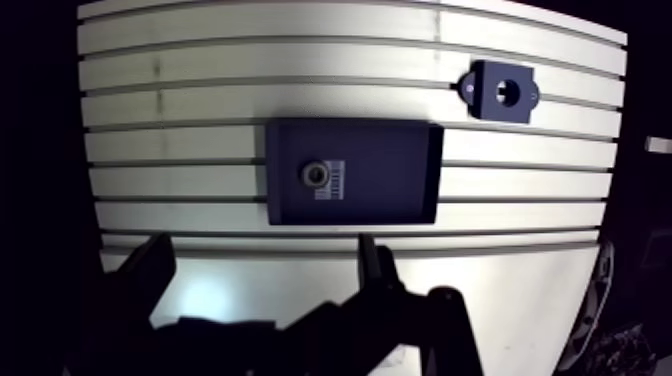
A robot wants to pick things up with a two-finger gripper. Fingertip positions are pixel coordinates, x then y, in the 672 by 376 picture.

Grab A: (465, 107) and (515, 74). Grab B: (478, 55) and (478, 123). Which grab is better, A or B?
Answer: B

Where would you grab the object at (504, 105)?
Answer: [[498, 125], [503, 57]]

